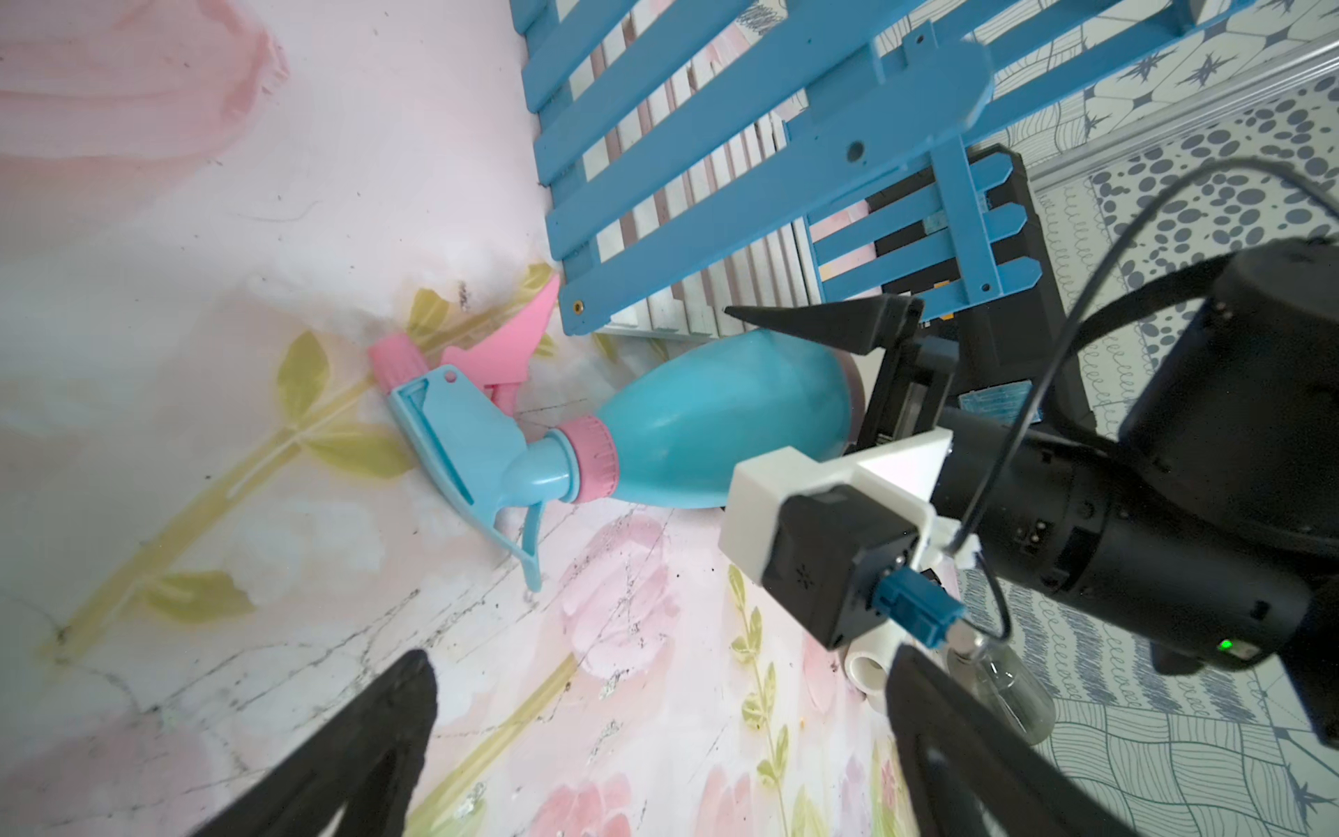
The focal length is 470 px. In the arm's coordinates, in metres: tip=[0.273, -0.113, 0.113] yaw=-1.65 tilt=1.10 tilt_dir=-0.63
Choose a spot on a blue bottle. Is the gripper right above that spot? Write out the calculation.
Blue bottle: pixel (755, 393)
Where the gripper would land: (453, 651)
Offset right in the image ~ 0.080 m
Offset up in the image ~ 0.092 m
Image right, in the arm's axes = (cos(yaw), sin(yaw)) = (cos(-1.65), sin(-1.65)) = (-0.079, -0.997)
Image up, in the arm's axes = (-sin(yaw), cos(yaw)) = (0.997, -0.079)
Move = offset right * image right + offset up * image up = 0.080 * (-0.079, -0.997) + 0.092 * (0.997, -0.079) = (0.085, -0.087) m
Target = tip + move = (0.273, -0.113) + (0.085, -0.087) = (0.358, -0.200) m
Distance to move = sqrt(0.085**2 + (-0.087)**2) = 0.122 m
Lined up (within 0.02 m)? 0.122 >= 0.02, so no
